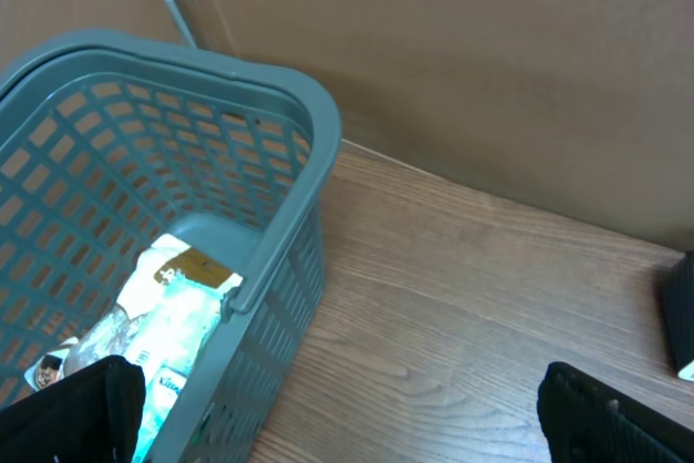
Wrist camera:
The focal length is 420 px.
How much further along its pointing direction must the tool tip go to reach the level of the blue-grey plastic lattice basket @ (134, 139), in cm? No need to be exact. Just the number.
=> 36
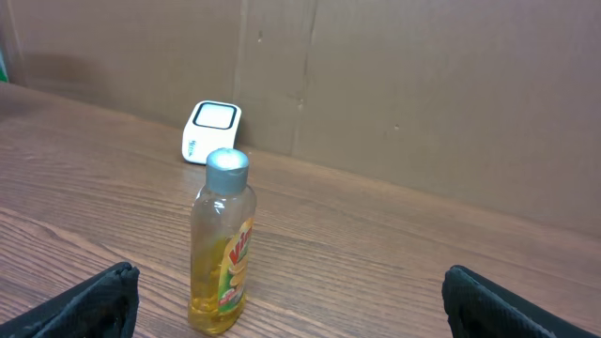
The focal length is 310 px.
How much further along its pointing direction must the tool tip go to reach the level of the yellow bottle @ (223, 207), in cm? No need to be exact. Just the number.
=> 12
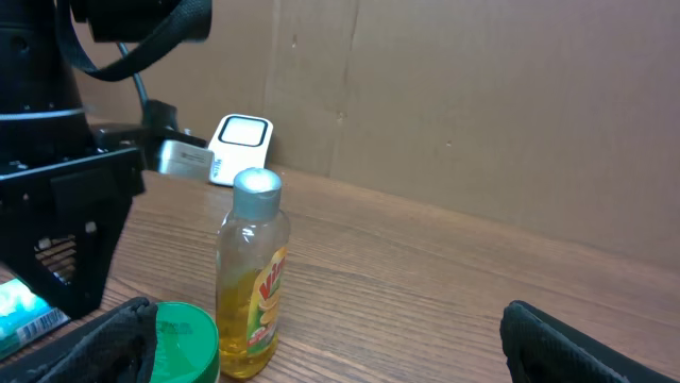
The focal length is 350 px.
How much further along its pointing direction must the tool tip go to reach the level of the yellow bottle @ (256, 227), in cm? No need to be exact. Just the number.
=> 12
